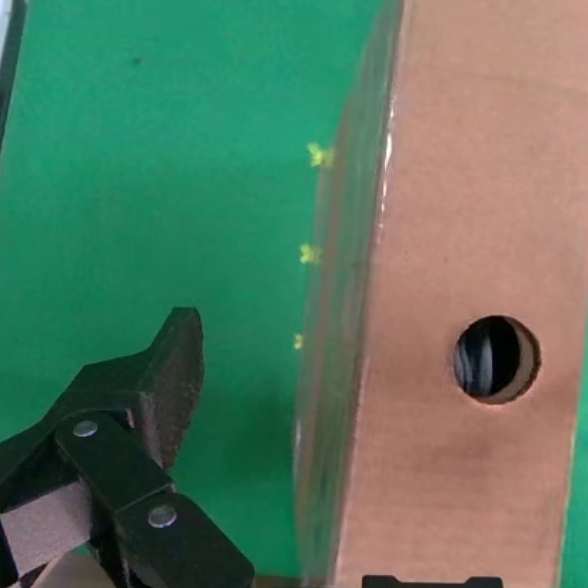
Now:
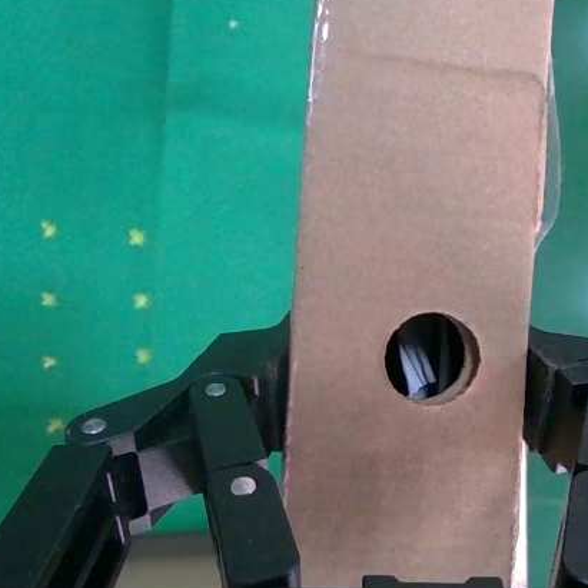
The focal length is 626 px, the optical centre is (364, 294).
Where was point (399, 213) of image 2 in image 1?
moved
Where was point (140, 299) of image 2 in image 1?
hidden
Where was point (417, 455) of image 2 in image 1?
moved
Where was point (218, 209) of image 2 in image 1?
hidden
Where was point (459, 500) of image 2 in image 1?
moved
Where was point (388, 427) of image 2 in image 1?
moved
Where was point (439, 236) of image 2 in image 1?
moved
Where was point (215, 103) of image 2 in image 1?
out of view
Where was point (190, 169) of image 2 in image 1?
hidden
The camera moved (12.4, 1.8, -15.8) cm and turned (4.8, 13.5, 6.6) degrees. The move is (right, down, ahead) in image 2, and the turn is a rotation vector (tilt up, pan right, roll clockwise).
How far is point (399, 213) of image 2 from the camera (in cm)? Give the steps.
Same point in image 1: it moved, so can't triangulate
Depth by eye ≈ 13.0 cm
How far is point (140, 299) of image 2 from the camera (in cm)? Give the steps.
Same point in image 1: hidden, so can't triangulate
Depth by eye ≈ 49.9 cm
